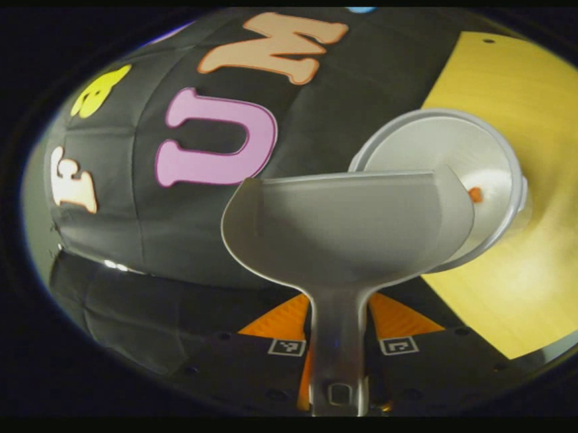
| the grey dustpan at pixel (x=345, y=229) distance from the spot at pixel (x=352, y=296) | 7 cm |
| greater camera distance (the grey dustpan at pixel (x=345, y=229), the spot at pixel (x=242, y=347)) | the grey dustpan at pixel (x=345, y=229) |
| depth of the spot at pixel (x=440, y=221) | 14 cm |
